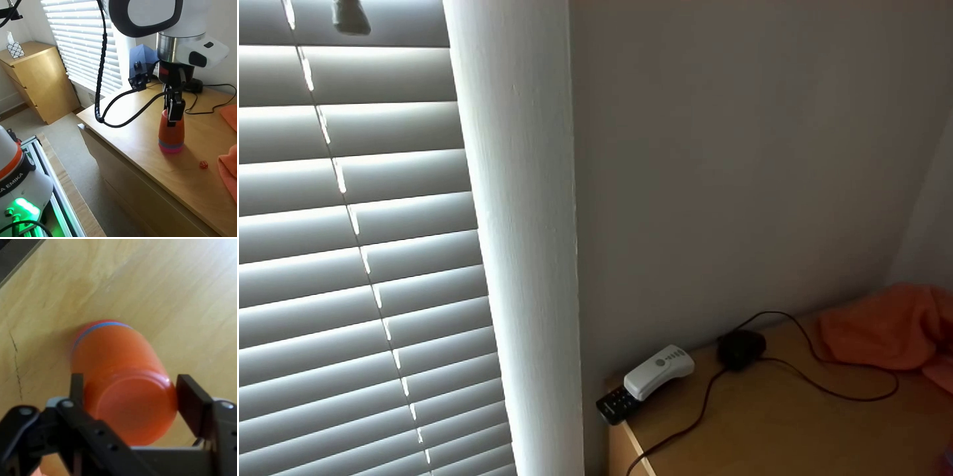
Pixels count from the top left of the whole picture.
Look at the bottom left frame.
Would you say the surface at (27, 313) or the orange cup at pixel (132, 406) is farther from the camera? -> surface at (27, 313)
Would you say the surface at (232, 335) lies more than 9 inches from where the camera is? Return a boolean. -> True
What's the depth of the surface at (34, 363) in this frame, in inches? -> 10
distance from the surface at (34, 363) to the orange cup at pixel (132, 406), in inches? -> 6
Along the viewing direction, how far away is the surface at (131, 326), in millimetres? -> 277
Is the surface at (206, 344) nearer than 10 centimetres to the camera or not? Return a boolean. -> False
